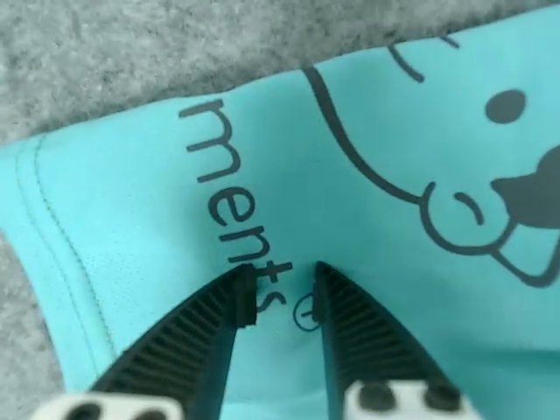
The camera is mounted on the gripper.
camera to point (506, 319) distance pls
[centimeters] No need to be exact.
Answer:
12 centimeters
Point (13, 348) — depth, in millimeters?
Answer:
138 millimeters
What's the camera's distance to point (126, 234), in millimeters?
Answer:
122 millimeters
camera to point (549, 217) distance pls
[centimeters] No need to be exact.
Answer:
12 centimeters
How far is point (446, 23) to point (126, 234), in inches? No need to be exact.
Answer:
5 inches
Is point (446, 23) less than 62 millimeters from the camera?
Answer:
Nope
